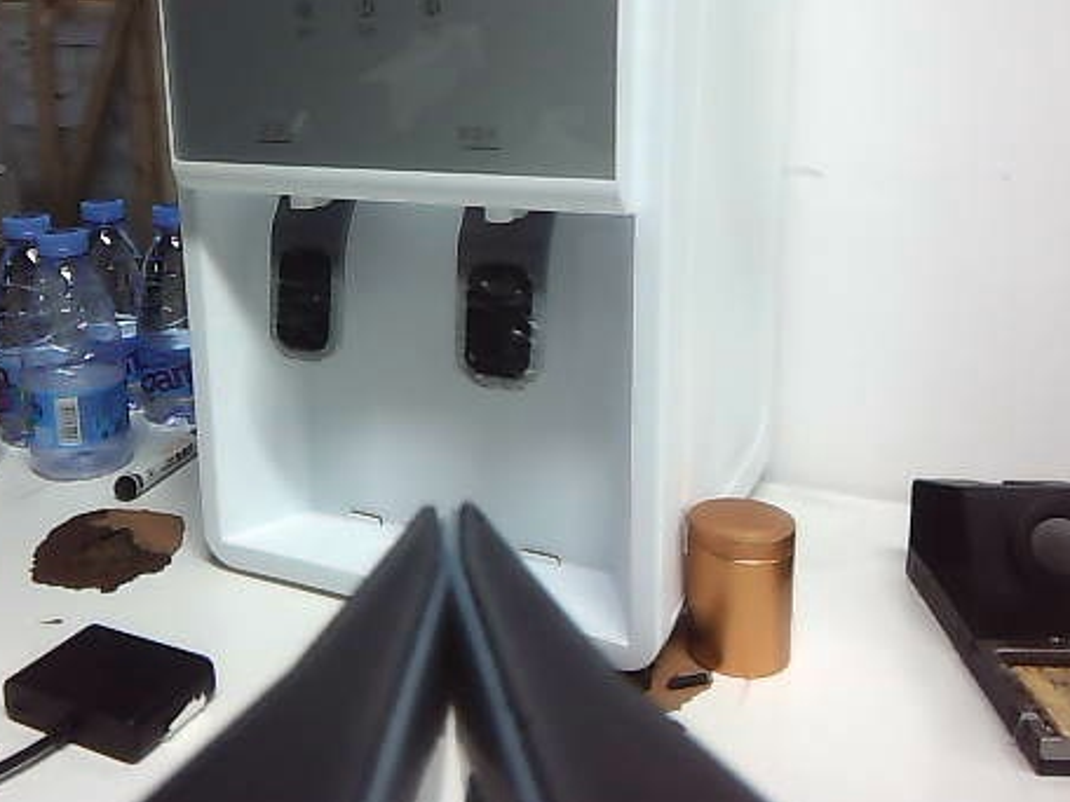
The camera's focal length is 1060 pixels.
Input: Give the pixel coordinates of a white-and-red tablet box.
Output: This image doesn't seem to have a white-and-red tablet box in it.
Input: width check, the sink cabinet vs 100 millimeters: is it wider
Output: I don't see the sink cabinet anywhere in the frame.
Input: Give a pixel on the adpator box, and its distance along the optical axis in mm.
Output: x=113, y=690, 432 millimeters
